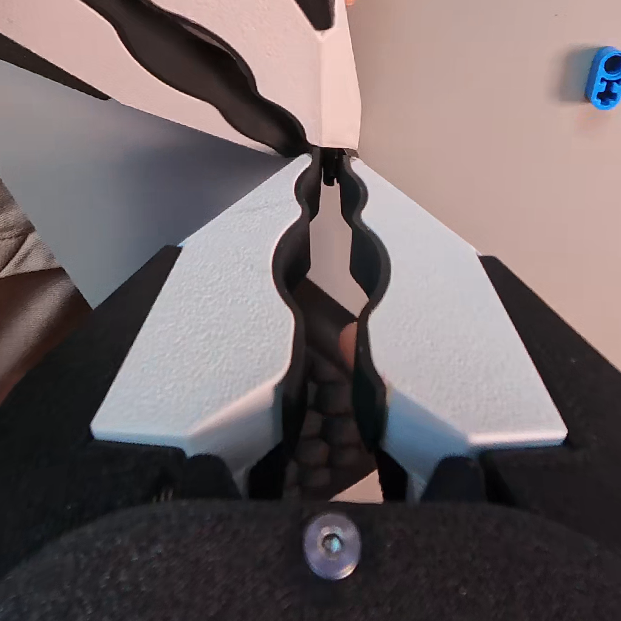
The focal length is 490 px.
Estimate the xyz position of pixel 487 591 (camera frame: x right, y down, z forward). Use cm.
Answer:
(1.7, 2.5, 5.3)

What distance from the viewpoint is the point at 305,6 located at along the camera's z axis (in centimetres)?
7.7

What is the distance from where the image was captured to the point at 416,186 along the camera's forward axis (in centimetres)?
15.6

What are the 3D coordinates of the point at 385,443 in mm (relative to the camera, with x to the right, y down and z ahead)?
(12, 19, 81)

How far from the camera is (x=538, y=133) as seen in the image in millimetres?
133

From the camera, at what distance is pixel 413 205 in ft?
0.34

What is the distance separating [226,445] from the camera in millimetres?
72

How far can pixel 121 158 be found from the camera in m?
0.18

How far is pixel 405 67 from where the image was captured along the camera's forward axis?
0.436 feet

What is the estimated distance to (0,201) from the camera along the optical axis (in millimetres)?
229

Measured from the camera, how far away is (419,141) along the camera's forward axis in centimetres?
14.6
